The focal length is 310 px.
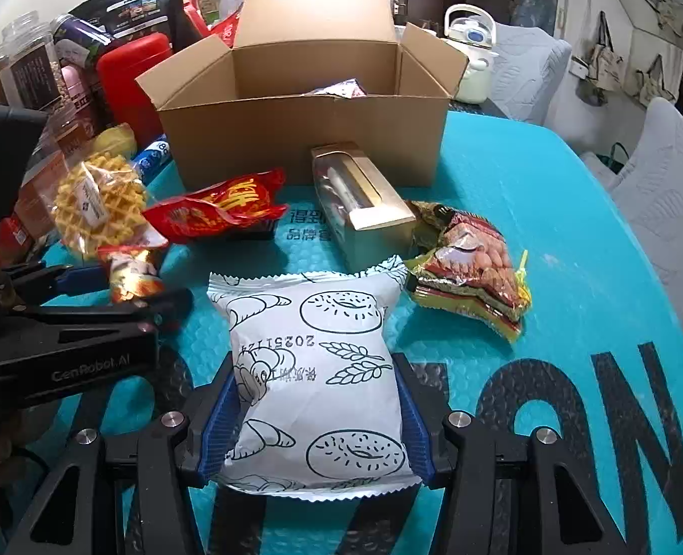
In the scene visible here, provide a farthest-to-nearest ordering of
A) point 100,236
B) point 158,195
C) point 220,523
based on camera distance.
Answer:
point 158,195 > point 100,236 > point 220,523

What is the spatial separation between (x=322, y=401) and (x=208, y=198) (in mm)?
175

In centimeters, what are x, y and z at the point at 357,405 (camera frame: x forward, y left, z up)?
(8.0, -0.5, -3.5)

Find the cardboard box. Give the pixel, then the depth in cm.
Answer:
[303,134], 21.5 cm

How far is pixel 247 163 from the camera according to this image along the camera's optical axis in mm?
237

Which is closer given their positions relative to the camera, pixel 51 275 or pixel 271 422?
pixel 271 422

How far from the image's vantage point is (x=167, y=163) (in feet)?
0.977

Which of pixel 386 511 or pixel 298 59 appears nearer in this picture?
pixel 386 511

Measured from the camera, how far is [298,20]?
328 millimetres

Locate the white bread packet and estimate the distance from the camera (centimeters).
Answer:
[318, 375], 8.3 centimeters

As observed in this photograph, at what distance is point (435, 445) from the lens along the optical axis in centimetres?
6.8

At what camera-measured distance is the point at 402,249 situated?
17.9 centimetres

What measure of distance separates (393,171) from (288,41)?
0.272m

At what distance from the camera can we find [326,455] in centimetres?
7.5

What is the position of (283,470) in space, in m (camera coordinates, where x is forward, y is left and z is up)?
(0.074, 0.015, -0.055)

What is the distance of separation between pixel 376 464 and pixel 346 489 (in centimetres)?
1.3

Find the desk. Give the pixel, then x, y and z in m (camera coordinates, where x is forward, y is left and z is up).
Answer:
[573, 255], at (0.213, -0.202, 0.019)

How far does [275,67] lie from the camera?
358 mm

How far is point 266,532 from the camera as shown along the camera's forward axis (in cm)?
9.9

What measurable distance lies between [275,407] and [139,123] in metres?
0.390
